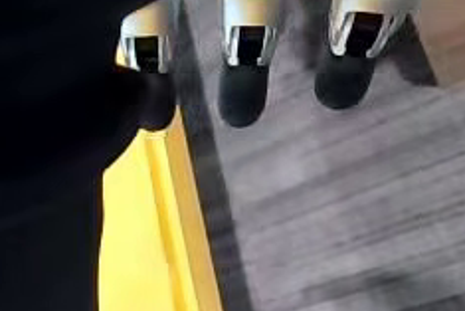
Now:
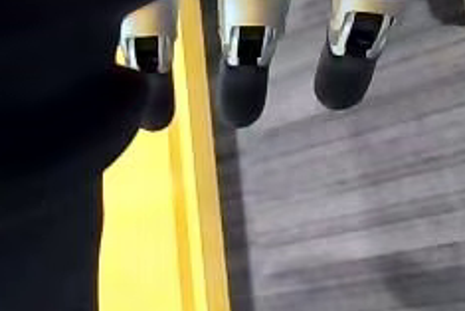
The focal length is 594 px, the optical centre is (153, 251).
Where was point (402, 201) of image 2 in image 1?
[400, 258]
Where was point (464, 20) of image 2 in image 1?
[433, 81]
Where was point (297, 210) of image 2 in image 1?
[299, 277]
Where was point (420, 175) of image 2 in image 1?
[413, 231]
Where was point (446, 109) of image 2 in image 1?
[429, 166]
